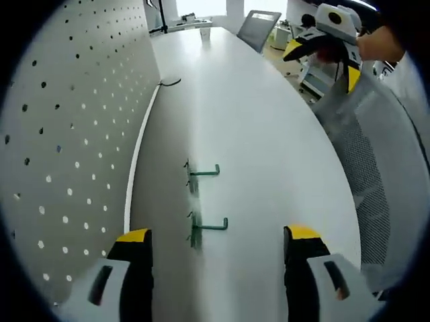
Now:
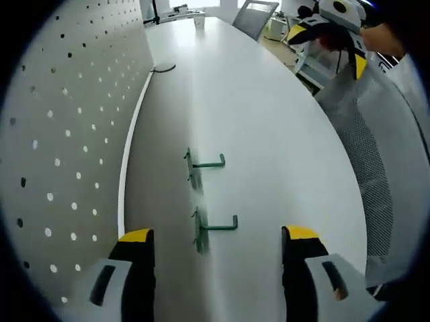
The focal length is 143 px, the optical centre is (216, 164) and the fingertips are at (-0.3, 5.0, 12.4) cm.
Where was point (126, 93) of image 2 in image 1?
[135, 107]
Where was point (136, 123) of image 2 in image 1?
[143, 134]
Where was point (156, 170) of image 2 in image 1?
[160, 176]
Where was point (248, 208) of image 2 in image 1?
[239, 212]
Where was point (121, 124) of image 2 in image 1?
[131, 135]
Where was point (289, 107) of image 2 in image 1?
[284, 120]
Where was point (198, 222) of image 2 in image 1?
[192, 221]
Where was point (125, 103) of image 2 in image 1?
[134, 116]
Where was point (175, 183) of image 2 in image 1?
[174, 188]
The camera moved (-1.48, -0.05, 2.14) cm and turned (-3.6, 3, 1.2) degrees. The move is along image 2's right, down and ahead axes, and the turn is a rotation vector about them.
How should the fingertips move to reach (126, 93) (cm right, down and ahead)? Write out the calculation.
In image 1: (135, 107)
Lens distortion: too large to triangulate
Depth ≈ 16.2 cm
Right of the camera ≈ -13.4 cm
Down from the camera ≈ -10.5 cm
From the fingertips = (right, down, depth) − fingertips = (-13.4, -10.5, 16.2) − (-0.3, 5.0, 12.4) = (-13.1, -15.5, 3.8) cm
Between the fingers? no
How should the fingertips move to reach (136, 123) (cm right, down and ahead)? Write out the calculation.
In image 1: (143, 134)
Lens distortion: too large to triangulate
Depth ≈ 19.5 cm
Right of the camera ≈ -12.9 cm
Down from the camera ≈ -6.6 cm
From the fingertips = (right, down, depth) − fingertips = (-12.9, -6.6, 19.5) − (-0.3, 5.0, 12.4) = (-12.6, -11.6, 7.1) cm
Between the fingers? no
